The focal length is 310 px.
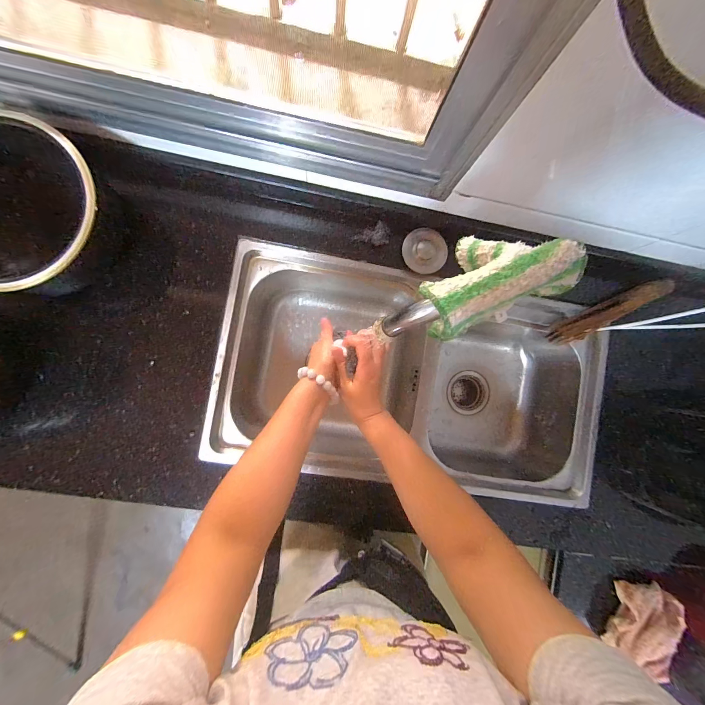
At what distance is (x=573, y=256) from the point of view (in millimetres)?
239

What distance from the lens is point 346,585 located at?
491 millimetres

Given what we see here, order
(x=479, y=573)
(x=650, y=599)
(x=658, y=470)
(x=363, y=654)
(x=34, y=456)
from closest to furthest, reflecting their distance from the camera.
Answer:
(x=363, y=654) < (x=479, y=573) < (x=34, y=456) < (x=650, y=599) < (x=658, y=470)

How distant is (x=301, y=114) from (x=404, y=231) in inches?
9.80

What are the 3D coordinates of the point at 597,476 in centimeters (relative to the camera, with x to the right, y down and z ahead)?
(71.5, 36.1, 90.5)

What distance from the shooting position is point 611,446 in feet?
2.862

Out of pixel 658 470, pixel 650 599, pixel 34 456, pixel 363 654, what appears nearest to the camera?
pixel 363 654

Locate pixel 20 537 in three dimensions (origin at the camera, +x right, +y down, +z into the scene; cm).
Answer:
(-122.9, 68.4, 115.0)

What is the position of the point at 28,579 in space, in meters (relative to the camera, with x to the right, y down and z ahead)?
(-1.198, 0.840, 1.147)

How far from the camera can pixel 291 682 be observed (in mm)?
218

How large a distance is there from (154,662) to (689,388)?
1057mm

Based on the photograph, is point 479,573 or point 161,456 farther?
point 161,456

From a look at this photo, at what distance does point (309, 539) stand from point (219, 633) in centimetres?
38.4

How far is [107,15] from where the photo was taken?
1.507 ft

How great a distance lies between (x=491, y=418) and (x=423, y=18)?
755mm

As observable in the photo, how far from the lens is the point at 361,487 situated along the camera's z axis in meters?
0.566

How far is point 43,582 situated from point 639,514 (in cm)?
198.4

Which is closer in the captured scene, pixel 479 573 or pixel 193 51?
pixel 479 573

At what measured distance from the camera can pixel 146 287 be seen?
530 mm

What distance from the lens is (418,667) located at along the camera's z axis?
0.221 metres

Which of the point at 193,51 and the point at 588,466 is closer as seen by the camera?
the point at 193,51

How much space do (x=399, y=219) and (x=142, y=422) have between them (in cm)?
57.6

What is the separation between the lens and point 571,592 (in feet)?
1.978
